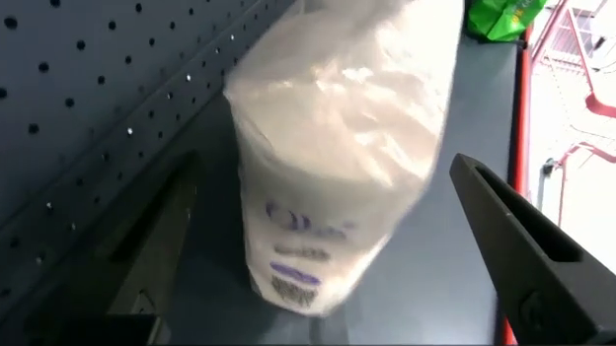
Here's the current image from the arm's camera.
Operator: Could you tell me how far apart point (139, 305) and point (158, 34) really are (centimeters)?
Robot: approx. 22.7 cm
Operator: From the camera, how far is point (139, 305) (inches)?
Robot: approx. 3.0 in
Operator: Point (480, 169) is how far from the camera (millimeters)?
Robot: approx. 109 mm
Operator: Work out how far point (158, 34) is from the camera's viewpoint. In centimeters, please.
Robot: approx. 24.3 cm
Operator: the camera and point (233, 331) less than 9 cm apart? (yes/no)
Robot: no
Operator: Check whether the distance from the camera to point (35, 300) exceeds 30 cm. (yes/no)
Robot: no
